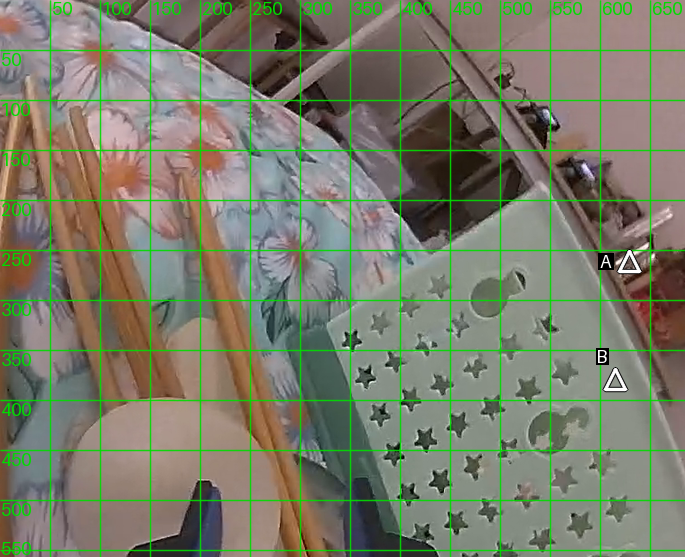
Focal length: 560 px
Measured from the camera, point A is 1409 millimeters away.
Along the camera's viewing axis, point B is 191 millimeters out.
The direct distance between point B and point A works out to 1408 millimeters.
